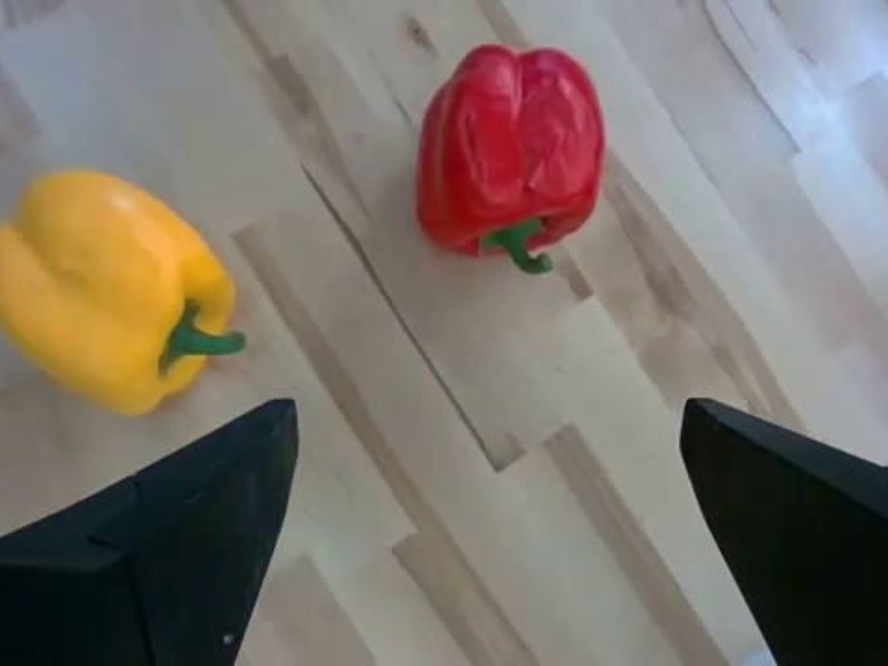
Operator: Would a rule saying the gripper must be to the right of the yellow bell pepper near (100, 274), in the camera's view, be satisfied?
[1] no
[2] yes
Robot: 2
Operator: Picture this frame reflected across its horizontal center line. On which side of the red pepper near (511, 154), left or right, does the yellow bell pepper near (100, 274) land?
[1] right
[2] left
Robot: 2
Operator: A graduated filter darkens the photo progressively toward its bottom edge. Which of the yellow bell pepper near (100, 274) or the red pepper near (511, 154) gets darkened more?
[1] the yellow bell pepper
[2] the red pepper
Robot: 1
